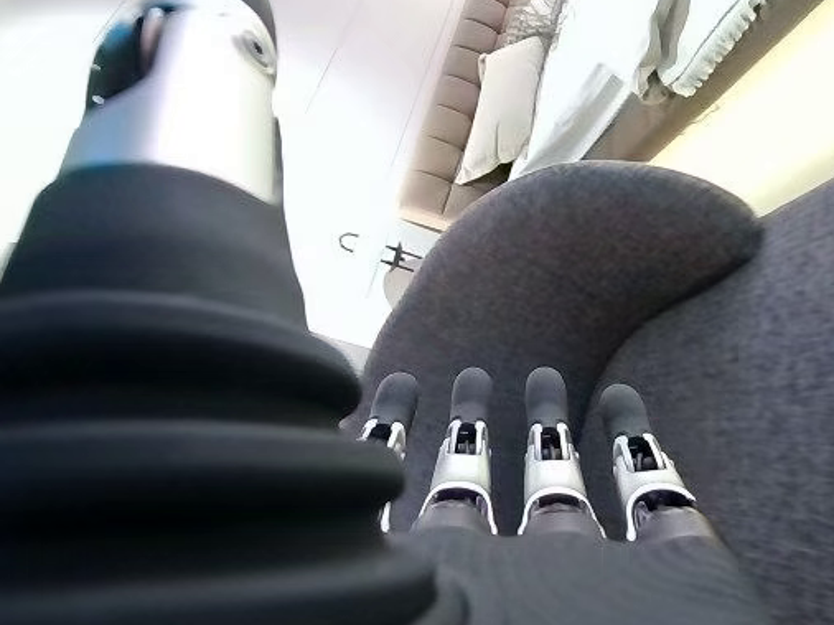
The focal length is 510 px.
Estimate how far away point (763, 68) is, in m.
1.193
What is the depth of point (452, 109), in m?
2.423
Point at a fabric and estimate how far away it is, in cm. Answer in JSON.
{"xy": [511, 71], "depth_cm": 219.9}
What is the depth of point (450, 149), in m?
2.358
